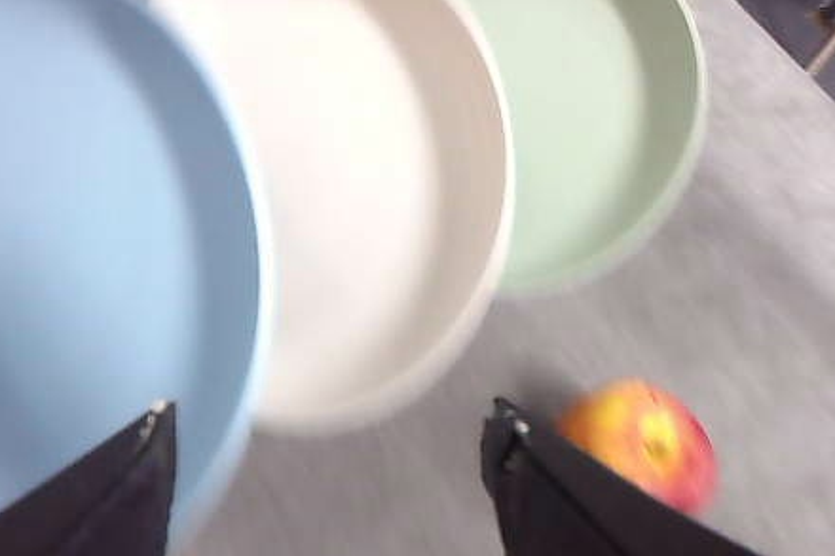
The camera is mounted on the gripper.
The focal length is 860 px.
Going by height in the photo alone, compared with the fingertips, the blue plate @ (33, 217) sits higher.
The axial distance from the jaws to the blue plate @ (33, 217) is 18.0 cm.
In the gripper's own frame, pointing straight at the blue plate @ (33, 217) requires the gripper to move down.
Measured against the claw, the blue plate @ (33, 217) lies left.
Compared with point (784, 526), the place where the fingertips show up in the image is higher.
